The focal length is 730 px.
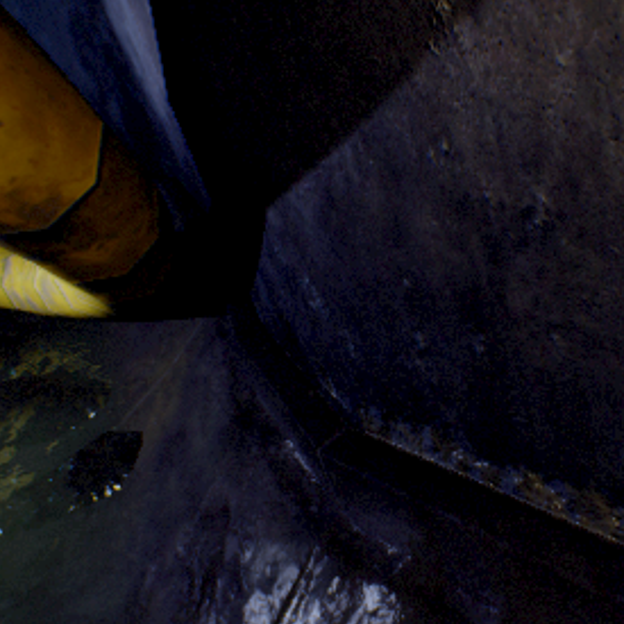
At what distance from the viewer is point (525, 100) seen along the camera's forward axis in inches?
35.8

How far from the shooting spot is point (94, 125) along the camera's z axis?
5.84ft

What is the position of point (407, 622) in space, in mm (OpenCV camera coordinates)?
(215, 677, 1549)

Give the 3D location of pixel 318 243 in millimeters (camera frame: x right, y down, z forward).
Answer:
(26, -135, 1478)

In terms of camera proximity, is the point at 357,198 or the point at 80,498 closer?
the point at 357,198

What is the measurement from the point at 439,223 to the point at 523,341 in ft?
0.78

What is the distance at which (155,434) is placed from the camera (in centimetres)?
294

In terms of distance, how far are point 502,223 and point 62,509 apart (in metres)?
2.35

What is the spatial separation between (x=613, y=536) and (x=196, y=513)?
4.75 ft

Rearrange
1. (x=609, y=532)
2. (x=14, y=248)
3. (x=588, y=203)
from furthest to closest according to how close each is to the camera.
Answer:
(x=14, y=248) → (x=609, y=532) → (x=588, y=203)

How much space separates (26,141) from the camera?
155 cm

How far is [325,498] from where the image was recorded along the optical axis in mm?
1972

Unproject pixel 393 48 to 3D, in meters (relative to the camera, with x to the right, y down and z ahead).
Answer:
(0.12, -0.38, 1.04)

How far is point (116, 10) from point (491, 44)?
9.94 feet

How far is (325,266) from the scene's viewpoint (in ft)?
4.93

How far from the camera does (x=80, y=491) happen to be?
2.89 metres

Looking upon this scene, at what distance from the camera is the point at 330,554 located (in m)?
1.78

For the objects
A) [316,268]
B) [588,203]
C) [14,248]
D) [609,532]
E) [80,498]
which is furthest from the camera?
[80,498]

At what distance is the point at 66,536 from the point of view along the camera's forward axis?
108 inches

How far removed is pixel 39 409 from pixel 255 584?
1995 millimetres

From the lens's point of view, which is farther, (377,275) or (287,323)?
(287,323)

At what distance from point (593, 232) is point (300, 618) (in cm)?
124

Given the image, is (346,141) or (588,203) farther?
(346,141)
